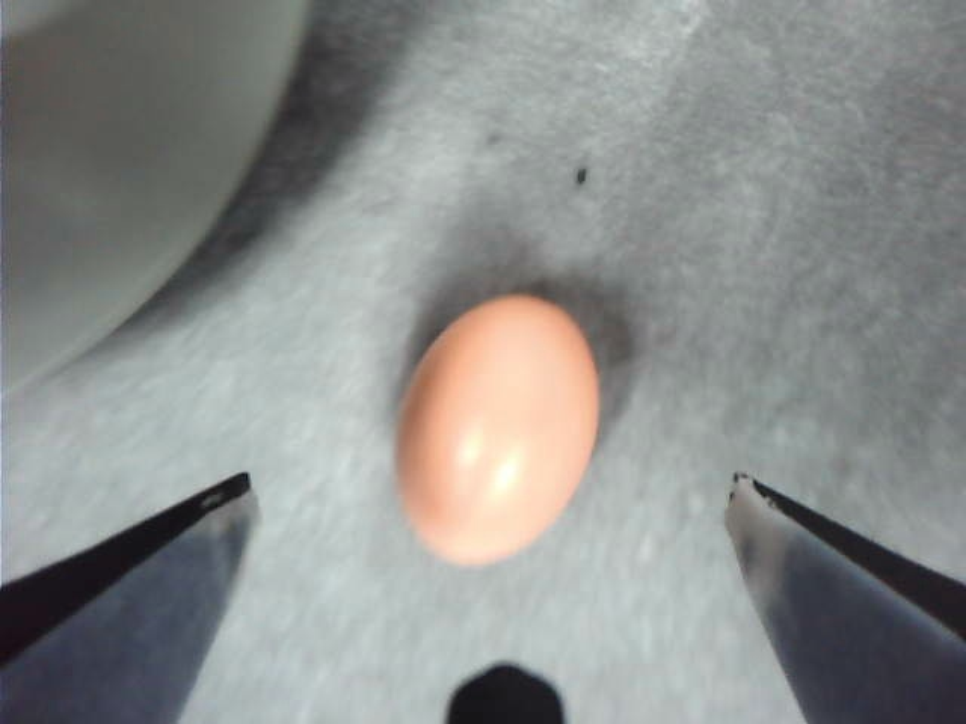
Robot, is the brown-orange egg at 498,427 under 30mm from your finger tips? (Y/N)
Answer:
Y.
